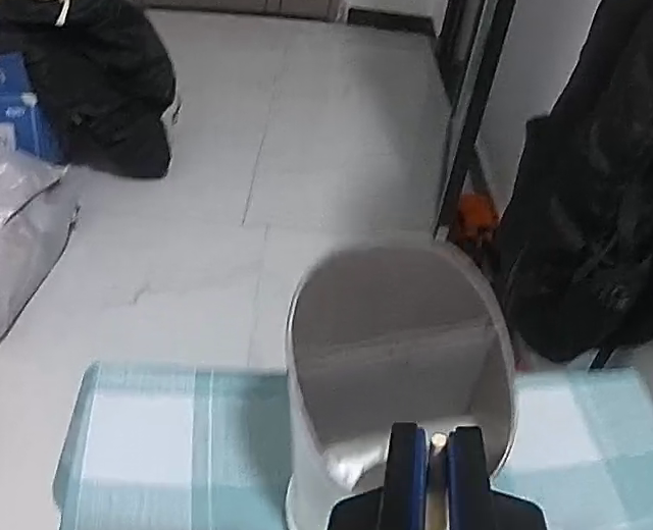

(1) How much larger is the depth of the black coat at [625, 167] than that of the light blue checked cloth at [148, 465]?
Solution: 14 cm
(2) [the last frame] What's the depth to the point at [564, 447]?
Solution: 42 cm
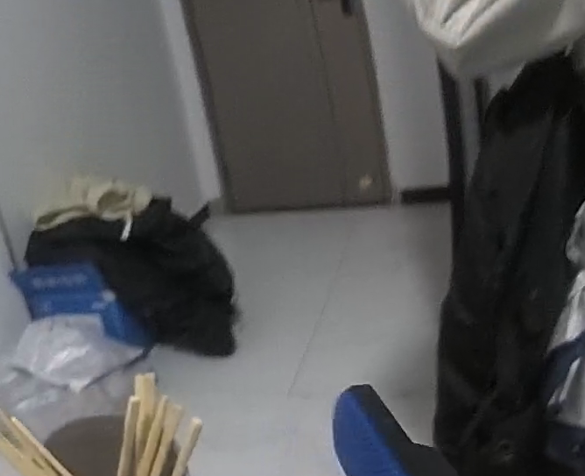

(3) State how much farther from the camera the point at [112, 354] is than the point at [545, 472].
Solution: 80 cm
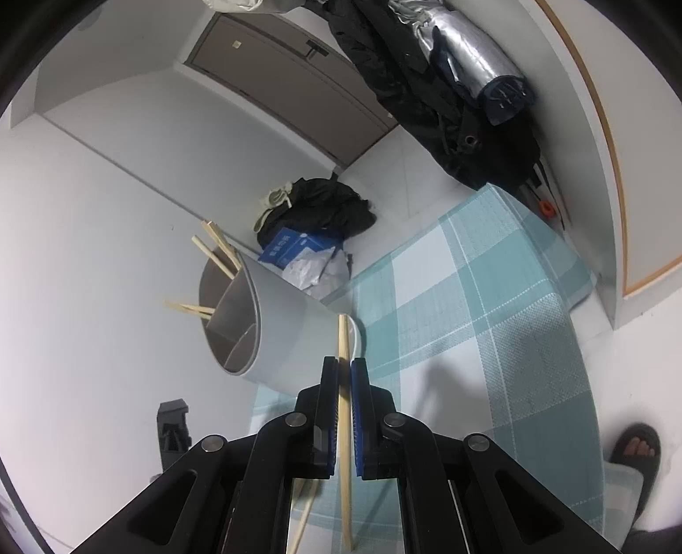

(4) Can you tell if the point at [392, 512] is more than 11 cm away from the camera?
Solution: yep
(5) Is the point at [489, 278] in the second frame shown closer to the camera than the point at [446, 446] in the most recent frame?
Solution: nope
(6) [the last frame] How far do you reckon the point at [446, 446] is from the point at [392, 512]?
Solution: 14 cm
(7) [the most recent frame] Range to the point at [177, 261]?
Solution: 110 cm
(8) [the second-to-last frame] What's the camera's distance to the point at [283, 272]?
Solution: 196 cm
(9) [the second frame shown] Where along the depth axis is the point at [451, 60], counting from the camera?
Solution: 41 cm
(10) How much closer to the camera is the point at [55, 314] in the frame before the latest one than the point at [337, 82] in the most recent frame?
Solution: 49 cm
